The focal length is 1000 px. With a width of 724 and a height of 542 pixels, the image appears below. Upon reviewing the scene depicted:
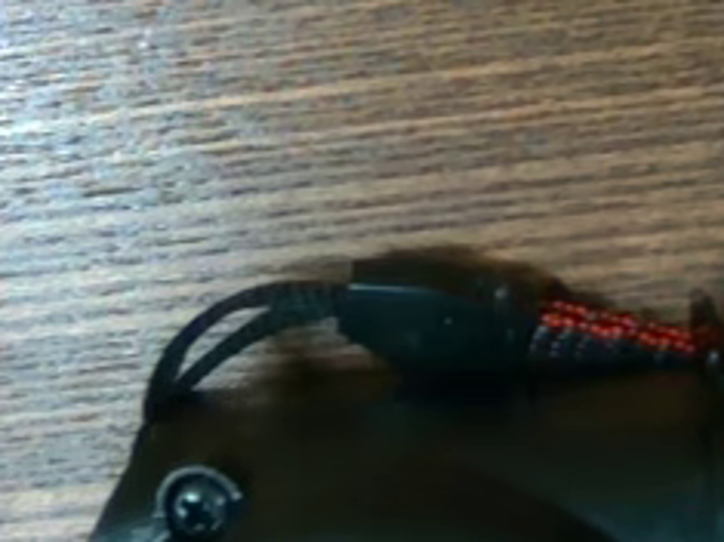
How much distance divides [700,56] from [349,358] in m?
0.04

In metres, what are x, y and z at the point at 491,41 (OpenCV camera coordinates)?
(0.011, -0.020, 0.087)

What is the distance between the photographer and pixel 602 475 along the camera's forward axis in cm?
6.6

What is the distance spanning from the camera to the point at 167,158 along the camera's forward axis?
0.09m

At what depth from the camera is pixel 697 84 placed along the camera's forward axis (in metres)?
0.09

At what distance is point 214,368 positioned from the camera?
95 mm

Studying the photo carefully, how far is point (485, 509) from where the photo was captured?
6.2 centimetres

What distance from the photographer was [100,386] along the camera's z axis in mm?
97

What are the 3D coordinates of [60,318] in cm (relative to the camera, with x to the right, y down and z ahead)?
(-2.8, 0.5, 9.6)

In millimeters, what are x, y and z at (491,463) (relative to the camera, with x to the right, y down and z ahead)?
(9, 13, 66)

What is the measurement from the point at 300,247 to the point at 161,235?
0.01m

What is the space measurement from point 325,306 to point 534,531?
35mm

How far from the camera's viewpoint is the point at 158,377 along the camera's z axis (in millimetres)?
95

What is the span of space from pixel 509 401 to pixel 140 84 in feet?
0.14

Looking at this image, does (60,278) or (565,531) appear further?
(60,278)

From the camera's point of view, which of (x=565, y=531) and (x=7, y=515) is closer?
(x=565, y=531)

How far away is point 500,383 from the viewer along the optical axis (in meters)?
0.08

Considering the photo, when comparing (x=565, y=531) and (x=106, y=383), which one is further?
(x=106, y=383)

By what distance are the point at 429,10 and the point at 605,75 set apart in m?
0.02

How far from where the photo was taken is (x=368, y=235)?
0.09 meters

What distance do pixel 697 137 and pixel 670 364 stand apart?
0.02 m
